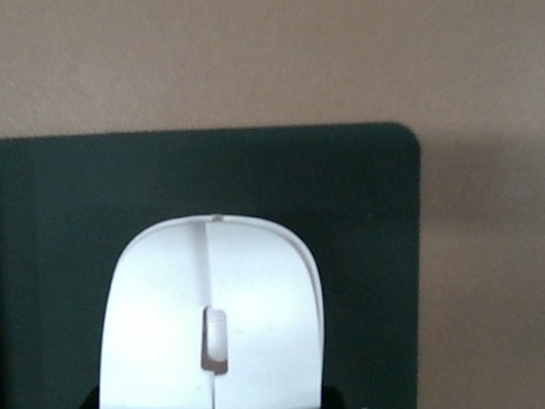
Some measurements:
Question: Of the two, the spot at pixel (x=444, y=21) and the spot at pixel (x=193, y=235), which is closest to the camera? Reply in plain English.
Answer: The spot at pixel (x=193, y=235) is nearer the lens.

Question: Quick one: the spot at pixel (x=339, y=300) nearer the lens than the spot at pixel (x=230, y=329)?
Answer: no

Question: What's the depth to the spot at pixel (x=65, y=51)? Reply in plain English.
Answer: Around 0.186 m.

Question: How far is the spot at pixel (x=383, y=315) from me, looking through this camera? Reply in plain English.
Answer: Somewhere near 0.199 m.

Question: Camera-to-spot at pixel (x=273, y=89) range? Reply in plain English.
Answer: 0.190 m, roughly.

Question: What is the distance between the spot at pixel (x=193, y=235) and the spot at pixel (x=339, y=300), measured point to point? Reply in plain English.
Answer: My estimate is 0.079 m.

